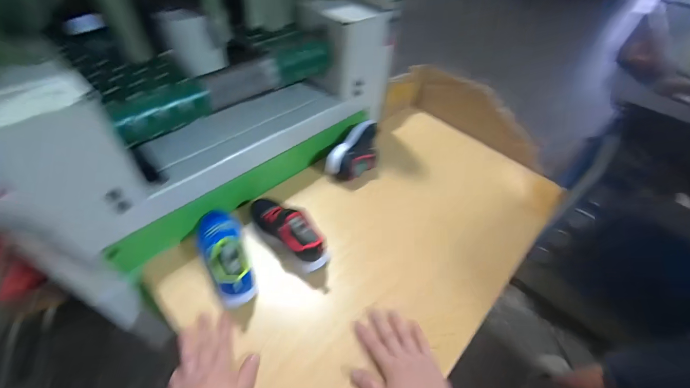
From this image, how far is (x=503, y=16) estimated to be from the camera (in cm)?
167.2

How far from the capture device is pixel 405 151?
30.45 inches

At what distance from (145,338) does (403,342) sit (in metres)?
0.65

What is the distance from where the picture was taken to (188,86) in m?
0.47

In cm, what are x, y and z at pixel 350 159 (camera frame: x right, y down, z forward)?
(1.3, -7.8, 66.9)

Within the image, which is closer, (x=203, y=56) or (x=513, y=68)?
(x=203, y=56)

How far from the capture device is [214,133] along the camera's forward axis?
596 millimetres

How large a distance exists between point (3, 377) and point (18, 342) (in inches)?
3.60

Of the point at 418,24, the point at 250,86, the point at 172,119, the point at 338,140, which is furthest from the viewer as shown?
the point at 418,24

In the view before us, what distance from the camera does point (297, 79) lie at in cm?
60.4

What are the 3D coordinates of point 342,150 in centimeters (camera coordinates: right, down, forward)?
(-0.6, -9.6, 65.9)

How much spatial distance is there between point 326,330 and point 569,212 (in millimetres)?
1009

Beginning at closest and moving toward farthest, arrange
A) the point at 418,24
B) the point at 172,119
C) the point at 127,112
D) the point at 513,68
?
the point at 127,112 < the point at 172,119 < the point at 513,68 < the point at 418,24

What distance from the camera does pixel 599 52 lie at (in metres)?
1.33

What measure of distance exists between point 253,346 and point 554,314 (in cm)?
121.6

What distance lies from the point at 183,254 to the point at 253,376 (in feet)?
0.87

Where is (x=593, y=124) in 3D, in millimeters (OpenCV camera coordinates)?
(1216, -338, 1462)

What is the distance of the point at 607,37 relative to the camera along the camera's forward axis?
50.75 inches

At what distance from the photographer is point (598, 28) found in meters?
1.31

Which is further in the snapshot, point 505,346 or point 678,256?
point 505,346

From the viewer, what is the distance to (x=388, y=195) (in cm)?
67.6

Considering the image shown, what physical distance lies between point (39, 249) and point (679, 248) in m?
1.39

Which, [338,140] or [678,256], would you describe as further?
[678,256]
